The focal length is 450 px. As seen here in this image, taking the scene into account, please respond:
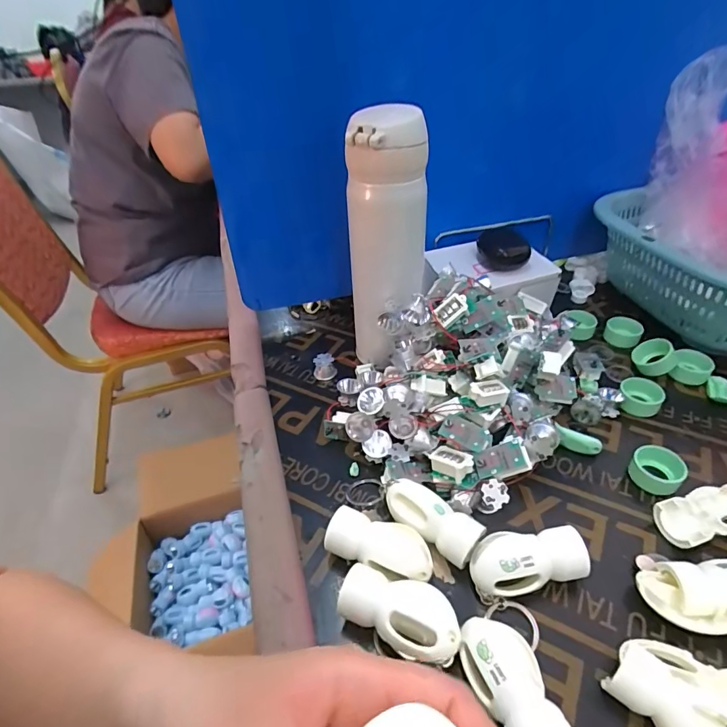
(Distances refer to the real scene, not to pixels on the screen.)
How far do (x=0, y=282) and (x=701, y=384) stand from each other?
1116 mm

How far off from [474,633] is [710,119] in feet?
1.71

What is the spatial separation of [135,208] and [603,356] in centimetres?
87.6

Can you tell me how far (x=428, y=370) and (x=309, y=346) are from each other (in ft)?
0.52

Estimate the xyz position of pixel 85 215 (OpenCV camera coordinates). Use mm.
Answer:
(-550, -292, 884)

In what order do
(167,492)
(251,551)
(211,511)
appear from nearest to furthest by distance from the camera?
(251,551) → (211,511) → (167,492)

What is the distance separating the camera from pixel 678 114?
0.45m

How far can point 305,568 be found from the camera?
0.29 metres

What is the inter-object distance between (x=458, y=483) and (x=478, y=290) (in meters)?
0.18

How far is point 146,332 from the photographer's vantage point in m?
1.00

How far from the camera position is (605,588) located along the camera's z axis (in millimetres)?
271

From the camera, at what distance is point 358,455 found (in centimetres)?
35.7

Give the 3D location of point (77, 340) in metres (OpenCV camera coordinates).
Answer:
(-1.140, -0.090, 1.782)

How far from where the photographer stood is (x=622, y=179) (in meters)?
0.57

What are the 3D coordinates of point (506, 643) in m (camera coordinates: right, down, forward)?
(0.074, 0.145, 0.231)

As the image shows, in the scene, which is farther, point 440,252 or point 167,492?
point 167,492

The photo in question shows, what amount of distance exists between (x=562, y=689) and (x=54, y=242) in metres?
1.28

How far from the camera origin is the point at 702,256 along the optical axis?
422mm

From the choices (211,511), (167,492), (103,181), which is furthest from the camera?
(167,492)

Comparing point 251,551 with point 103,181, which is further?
point 103,181

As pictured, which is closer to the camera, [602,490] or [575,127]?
[602,490]

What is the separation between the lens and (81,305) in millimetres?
1721

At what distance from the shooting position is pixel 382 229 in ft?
1.18
